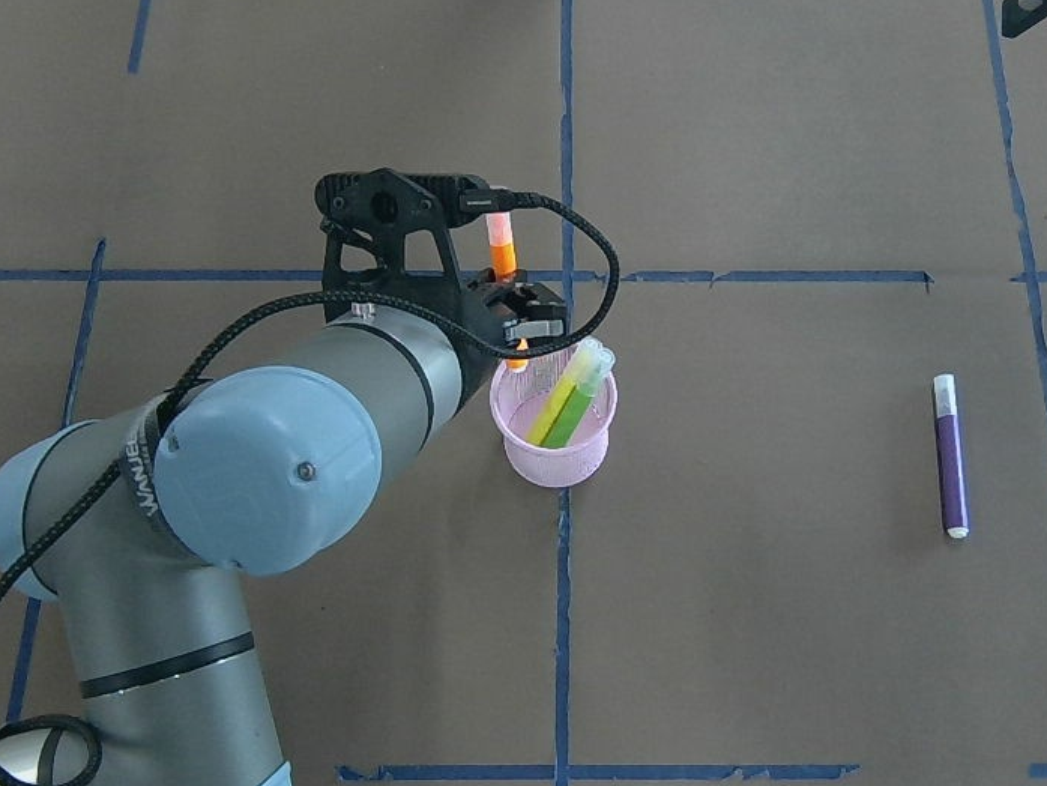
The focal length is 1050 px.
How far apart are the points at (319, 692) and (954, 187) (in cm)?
68.0
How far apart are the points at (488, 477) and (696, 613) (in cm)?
19.3
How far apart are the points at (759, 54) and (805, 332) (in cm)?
28.5
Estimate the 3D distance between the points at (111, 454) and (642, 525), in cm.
45.8
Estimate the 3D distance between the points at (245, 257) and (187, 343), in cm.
8.9
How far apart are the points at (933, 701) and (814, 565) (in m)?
0.13
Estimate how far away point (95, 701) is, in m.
0.45
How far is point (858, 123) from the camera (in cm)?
95.3
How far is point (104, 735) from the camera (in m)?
0.44
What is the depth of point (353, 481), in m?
0.42
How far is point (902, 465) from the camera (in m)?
0.84
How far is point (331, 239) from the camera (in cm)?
51.8
